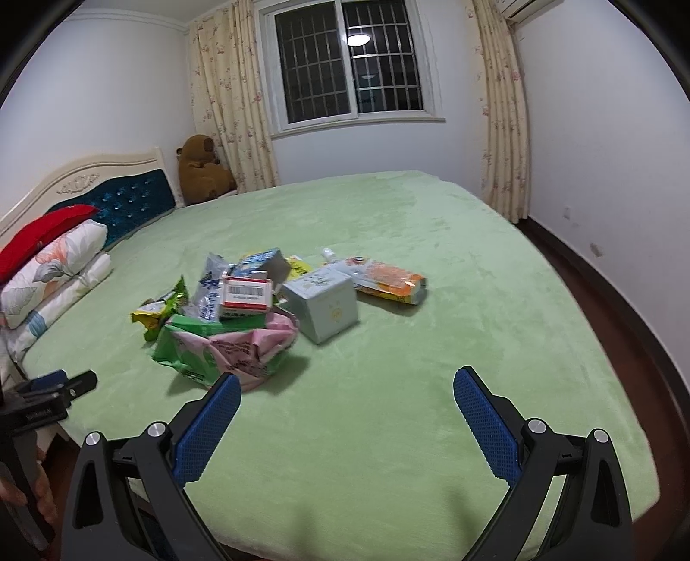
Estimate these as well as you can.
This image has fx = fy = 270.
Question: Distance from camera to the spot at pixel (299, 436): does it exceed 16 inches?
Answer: No

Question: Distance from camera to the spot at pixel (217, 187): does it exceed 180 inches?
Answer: No

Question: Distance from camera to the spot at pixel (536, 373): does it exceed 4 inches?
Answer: Yes

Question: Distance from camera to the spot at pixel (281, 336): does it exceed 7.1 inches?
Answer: Yes

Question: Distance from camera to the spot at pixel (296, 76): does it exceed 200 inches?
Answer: No

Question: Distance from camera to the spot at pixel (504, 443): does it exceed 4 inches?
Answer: No

